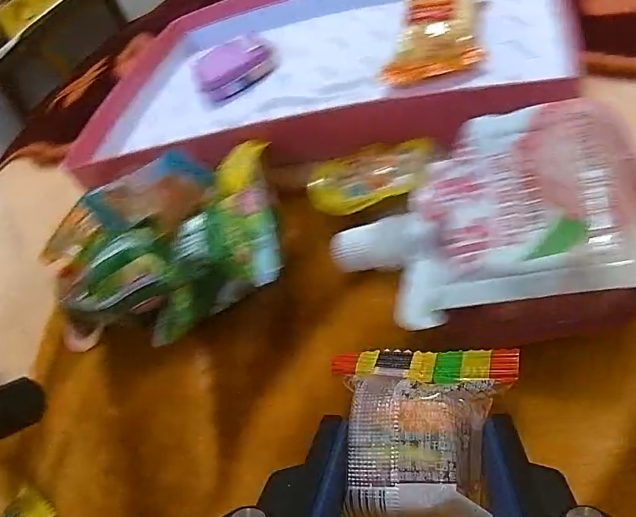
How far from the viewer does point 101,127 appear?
0.293 metres

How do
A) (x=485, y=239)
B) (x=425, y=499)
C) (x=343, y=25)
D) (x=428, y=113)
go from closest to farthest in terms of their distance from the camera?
(x=425, y=499) < (x=485, y=239) < (x=428, y=113) < (x=343, y=25)

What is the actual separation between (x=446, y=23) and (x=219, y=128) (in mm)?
135

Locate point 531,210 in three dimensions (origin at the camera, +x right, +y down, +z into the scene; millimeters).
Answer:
(57, -14, 121)

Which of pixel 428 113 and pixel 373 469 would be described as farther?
pixel 428 113

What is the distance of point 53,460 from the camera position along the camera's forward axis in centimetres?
18.0

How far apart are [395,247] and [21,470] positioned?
0.201 m

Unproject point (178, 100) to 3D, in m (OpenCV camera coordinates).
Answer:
(-0.101, -0.109, 0.317)

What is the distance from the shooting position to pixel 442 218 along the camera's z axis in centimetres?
13.9

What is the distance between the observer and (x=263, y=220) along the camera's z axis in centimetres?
16.7

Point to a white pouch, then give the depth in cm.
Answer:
(538, 218), 11.8 cm

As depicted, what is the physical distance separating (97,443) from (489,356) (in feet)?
0.518

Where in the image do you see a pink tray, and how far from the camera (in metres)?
[340,122], 0.187 metres

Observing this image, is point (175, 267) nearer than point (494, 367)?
No

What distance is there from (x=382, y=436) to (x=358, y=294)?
67 millimetres

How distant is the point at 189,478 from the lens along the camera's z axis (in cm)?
15.1

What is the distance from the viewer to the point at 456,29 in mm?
213

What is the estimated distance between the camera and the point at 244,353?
17.2 cm

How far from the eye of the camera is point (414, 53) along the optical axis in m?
0.218
